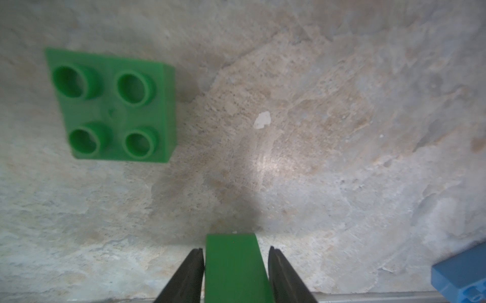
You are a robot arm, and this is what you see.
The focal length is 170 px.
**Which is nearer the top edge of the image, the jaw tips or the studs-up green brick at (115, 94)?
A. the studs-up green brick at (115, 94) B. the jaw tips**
A

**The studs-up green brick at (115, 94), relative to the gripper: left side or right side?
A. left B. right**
A

